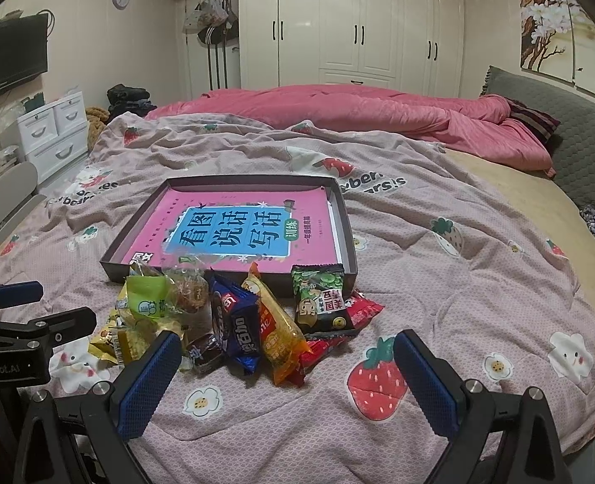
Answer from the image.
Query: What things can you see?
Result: I can see snack packets, a dark-rimmed box, a printed quilt, a pink cover, white cabinets, a small drawer unit, a wall-mounted screen and gripper jaws.
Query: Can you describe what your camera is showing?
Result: A bedroom with a strawberry-print quilt spread over a bed, where a group of snack packets lies in front of a shallow dark-rimmed box with a pink and blue Chinese-titled cover in it.
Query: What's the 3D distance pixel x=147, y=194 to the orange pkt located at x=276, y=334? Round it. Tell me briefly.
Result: Roughly 38 centimeters in a straight line.
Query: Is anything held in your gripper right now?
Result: No, the jaws at the bottom of the view are open with nothing held between them.
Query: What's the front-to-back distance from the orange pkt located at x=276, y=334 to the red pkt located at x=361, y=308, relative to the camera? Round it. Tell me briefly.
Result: Looks like 5 centimeters.
